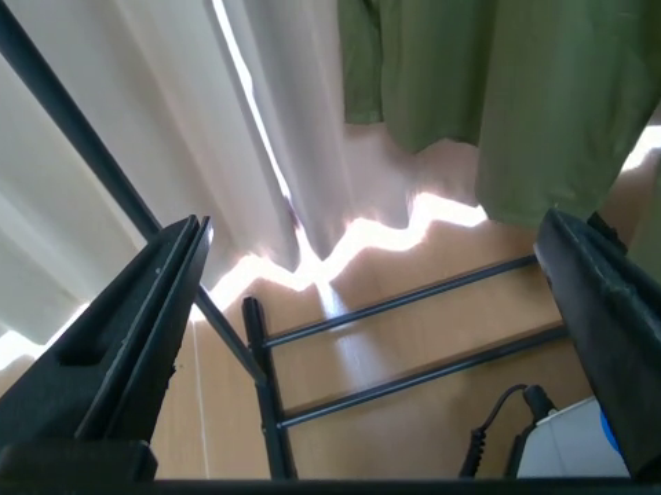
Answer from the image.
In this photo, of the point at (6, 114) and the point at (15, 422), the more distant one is the point at (6, 114).
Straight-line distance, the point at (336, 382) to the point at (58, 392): 79 cm.
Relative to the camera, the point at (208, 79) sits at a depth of 63 cm.
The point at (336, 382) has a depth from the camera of 85 cm.
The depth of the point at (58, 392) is 10 cm.
